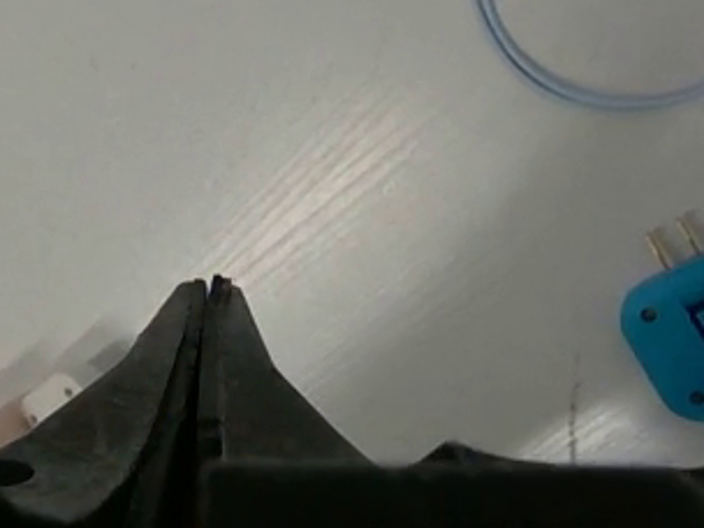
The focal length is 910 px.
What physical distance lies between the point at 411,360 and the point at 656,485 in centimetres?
38.6

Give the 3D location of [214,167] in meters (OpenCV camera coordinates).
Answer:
(-0.066, -0.046, 0.432)

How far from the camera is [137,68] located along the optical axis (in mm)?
434

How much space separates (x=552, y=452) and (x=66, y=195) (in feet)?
0.876

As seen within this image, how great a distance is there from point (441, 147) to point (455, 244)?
0.139 ft

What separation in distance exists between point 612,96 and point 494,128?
0.156ft

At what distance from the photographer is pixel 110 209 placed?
18.01 inches

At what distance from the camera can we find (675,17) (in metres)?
0.353

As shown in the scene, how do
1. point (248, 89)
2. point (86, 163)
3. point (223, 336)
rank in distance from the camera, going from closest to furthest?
point (223, 336) → point (248, 89) → point (86, 163)

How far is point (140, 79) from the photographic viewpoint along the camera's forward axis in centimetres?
43.5

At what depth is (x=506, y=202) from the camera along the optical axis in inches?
15.35

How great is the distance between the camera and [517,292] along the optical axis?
0.397 metres

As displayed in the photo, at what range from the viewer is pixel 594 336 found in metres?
0.390

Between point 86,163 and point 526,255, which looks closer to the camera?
point 526,255

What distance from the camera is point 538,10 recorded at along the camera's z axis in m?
0.368

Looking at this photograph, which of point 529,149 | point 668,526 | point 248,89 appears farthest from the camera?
point 248,89

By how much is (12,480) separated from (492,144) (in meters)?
0.333

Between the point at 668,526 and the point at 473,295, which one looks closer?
the point at 668,526

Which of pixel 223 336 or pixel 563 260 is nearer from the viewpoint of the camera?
pixel 223 336

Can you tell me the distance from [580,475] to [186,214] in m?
0.419

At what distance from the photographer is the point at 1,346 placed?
0.502m

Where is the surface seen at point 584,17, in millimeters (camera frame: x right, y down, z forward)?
(91, -97, 363)

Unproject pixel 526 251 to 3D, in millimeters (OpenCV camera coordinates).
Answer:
(72, -6, 392)
